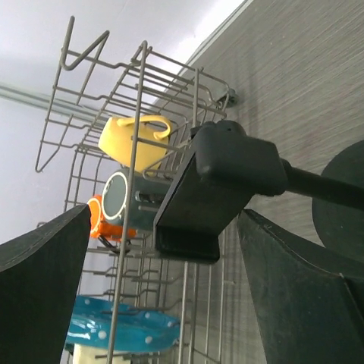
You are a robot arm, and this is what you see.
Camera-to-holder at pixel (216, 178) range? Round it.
4 in
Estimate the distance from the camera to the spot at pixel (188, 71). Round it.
24 in
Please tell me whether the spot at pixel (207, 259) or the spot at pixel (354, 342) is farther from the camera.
the spot at pixel (207, 259)
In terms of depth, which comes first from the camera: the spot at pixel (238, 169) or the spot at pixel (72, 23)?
the spot at pixel (238, 169)
